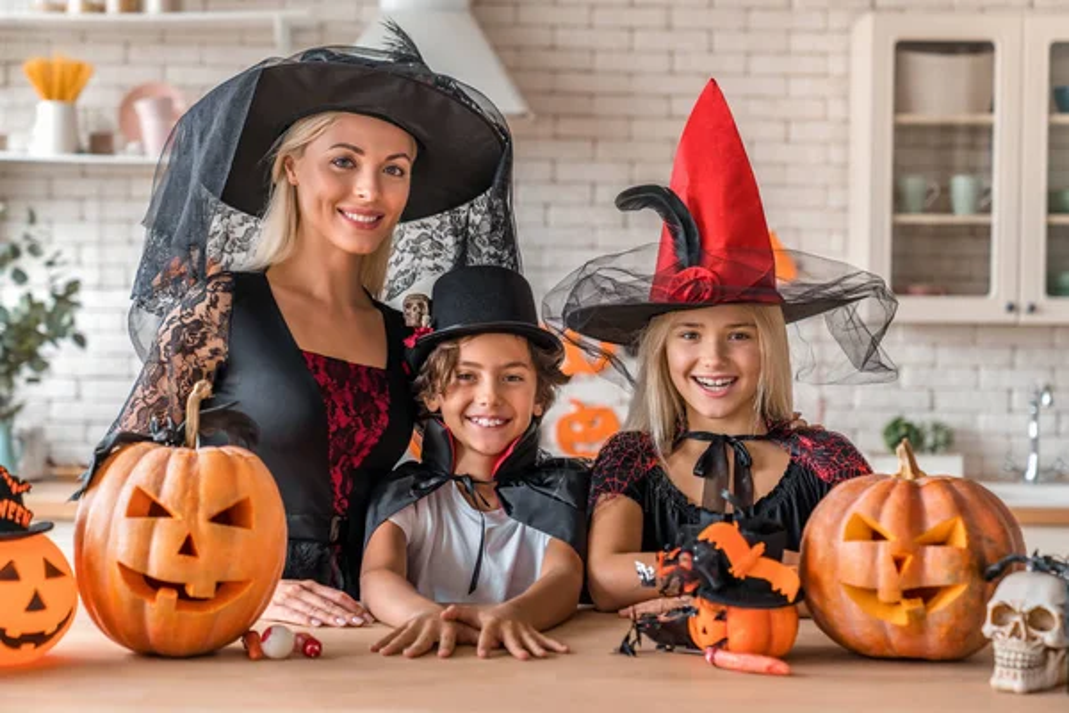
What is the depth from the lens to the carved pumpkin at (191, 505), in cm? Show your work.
Edges: (200, 381), (200, 655)
Physical size across the line of sight ≈ 30.3 cm
Apparent size = 655 - 381 = 274 px
Focal length ≈ 1350 px
Depth = focal length · physical size / apparent size = 1350 · 30.3 / 274 = 149.3 cm
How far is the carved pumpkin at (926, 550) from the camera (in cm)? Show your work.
Edges: (799, 550), (1025, 550)
Physical size across the line of sight ≈ 25.1 cm
Apparent size = 1025 - 799 = 226 px
Depth = focal length · physical size / apparent size = 1350 · 25.1 / 226 = 149.9 cm
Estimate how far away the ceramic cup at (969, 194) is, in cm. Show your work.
Edges: (967, 173), (967, 215)
Physical size across the line of sight ≈ 14.0 cm
Apparent size = 215 - 173 = 42 px
Depth = focal length · physical size / apparent size = 1350 · 14.0 / 42 = 450.0 cm
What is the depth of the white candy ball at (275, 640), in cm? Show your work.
Edges: (260, 641), (295, 641)
Physical size across the line of sight ≈ 3.9 cm
Apparent size = 295 - 260 = 35 px
Depth = focal length · physical size / apparent size = 1350 · 3.9 / 35 = 150.4 cm
